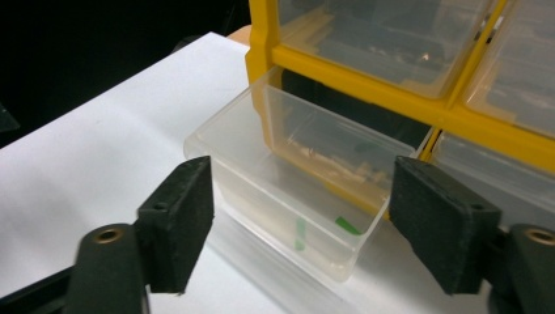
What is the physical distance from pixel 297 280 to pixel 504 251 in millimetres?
168

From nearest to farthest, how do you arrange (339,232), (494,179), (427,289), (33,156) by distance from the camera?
(339,232)
(494,179)
(427,289)
(33,156)

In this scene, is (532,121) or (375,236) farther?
(375,236)

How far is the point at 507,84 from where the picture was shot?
5.14 inches

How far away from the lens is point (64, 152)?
0.319 meters

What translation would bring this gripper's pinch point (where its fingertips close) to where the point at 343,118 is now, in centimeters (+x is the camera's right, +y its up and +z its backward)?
(3.4, 3.1, -6.9)

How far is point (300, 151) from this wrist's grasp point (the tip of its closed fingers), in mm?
121

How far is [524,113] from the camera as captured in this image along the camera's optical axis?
13.3cm

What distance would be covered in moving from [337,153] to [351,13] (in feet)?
0.298

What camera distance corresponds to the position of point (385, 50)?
0.159 metres

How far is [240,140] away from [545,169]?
17.5 centimetres

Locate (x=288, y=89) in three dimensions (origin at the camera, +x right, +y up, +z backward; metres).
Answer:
(0.009, 0.054, -0.229)

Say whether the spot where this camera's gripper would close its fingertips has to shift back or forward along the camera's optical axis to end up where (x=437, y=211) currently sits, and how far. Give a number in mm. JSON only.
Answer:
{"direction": "back", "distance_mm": 33}

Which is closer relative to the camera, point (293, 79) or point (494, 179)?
point (494, 179)

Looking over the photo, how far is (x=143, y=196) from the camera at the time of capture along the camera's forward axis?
0.899 feet

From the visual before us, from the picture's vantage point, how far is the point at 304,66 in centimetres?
19.4

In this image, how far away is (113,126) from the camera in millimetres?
342

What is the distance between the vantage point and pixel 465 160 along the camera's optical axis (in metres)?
0.154

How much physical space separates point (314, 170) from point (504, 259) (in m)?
0.176

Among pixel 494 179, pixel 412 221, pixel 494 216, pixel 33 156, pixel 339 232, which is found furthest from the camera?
pixel 33 156

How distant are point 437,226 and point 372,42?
118 mm

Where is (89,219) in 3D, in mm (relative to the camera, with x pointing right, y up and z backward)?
(-174, -58, -262)

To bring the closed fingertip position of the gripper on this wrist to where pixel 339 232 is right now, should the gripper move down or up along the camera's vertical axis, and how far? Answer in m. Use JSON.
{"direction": "down", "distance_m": 0.027}

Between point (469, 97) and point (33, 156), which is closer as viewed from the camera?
point (469, 97)

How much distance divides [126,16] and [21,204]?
652 millimetres

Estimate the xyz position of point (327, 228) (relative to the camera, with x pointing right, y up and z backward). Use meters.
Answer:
(0.023, -0.032, -0.128)

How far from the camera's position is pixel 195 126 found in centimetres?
33.3
